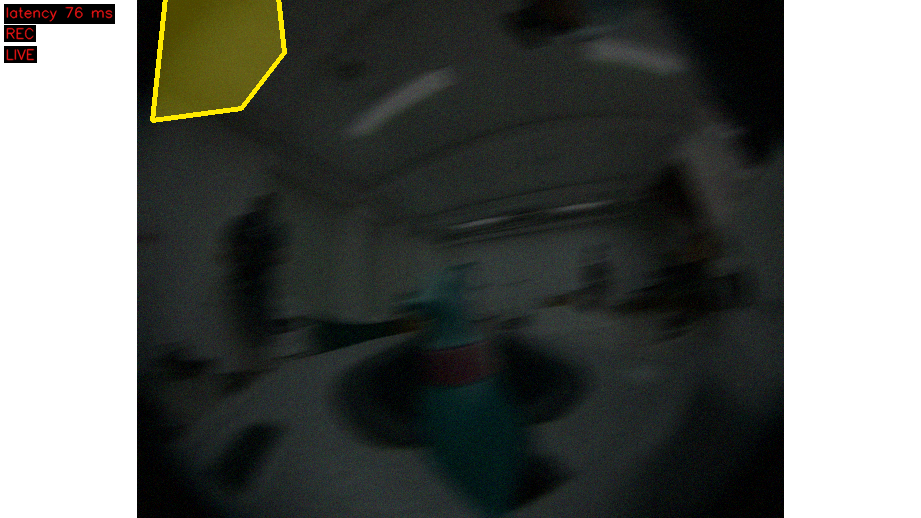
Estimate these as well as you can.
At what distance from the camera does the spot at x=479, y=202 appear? 357 cm.
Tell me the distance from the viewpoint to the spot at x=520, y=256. 443 cm.
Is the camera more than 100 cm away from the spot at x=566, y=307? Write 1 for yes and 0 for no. 1
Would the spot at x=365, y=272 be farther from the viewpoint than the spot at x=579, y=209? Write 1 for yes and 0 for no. 0
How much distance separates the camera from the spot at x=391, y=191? 294 cm.
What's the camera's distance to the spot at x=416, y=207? 363 cm.
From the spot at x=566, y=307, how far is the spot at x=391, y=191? 379 cm.
